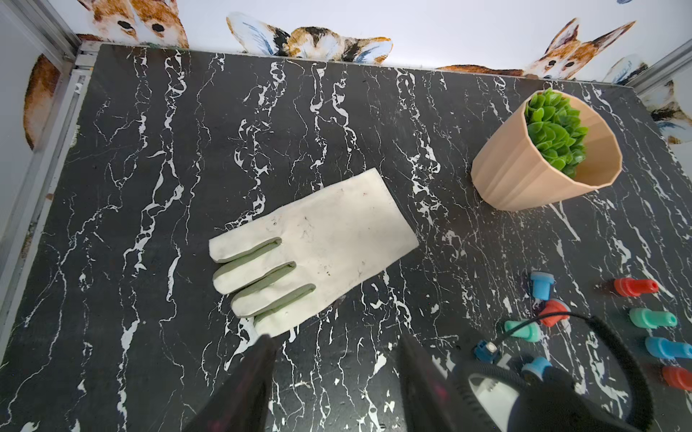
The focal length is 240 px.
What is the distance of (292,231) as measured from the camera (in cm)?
31.8

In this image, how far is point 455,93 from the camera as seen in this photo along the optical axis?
47.2 cm

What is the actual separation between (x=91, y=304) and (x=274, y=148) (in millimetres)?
272

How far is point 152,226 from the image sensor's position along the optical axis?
0.302 metres

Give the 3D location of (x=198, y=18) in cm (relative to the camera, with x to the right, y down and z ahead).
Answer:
(-22.5, -29.2, 38.9)

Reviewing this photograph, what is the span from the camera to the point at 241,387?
6.7 cm

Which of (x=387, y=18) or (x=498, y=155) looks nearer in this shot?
(x=498, y=155)

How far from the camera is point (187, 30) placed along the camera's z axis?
0.403 m

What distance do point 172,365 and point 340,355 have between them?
18.3cm

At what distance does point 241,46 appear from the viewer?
0.436 meters

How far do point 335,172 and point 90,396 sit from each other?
1.168 ft

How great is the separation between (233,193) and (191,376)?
20.4cm

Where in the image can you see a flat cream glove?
(318, 239)

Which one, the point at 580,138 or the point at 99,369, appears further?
the point at 580,138

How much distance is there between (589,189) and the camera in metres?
0.280

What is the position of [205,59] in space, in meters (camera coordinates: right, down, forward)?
(-0.219, -0.235, 0.401)

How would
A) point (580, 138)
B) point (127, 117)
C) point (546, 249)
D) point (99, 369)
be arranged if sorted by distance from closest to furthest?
1. point (99, 369)
2. point (580, 138)
3. point (127, 117)
4. point (546, 249)

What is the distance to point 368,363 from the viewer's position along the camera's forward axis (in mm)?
290
